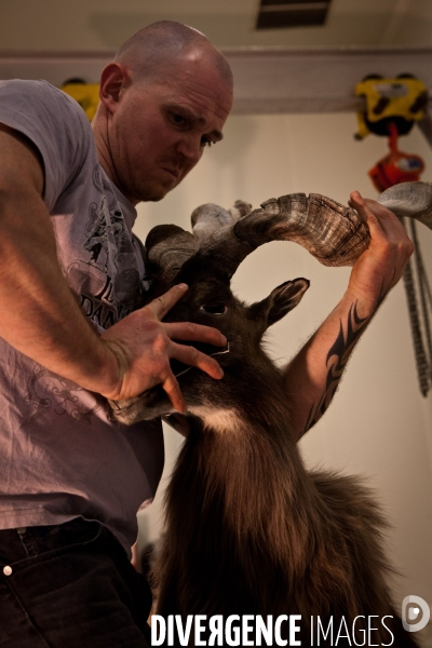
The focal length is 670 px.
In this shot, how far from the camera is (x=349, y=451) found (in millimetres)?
3416

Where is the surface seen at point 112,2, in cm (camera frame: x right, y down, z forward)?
(-56, -174, 363)

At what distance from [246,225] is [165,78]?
41 centimetres

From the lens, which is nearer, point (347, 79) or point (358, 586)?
point (358, 586)

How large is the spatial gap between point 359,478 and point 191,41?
1.26 m

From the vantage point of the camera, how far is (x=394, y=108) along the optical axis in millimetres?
2982

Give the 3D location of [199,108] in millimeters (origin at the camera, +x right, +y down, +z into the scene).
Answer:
(-39, -503, 1567)

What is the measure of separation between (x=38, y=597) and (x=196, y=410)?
50 cm

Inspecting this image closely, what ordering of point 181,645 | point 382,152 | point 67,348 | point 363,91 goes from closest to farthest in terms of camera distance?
point 67,348 < point 181,645 < point 363,91 < point 382,152

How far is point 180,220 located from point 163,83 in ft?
6.85

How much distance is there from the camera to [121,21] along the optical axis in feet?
12.4

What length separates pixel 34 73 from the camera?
3000 millimetres

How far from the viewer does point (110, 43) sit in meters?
3.96

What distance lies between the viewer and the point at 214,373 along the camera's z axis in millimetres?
1294

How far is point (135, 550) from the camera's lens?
8.61 feet

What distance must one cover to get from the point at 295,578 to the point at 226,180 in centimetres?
260

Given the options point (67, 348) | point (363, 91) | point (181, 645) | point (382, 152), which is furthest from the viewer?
point (382, 152)

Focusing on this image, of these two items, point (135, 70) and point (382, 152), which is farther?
point (382, 152)

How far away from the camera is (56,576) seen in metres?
1.17

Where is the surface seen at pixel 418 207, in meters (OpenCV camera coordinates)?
(0.49, -0.28, 1.63)

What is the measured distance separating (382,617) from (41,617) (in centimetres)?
90

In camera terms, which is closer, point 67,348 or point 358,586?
point 67,348

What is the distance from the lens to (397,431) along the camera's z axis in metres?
3.44
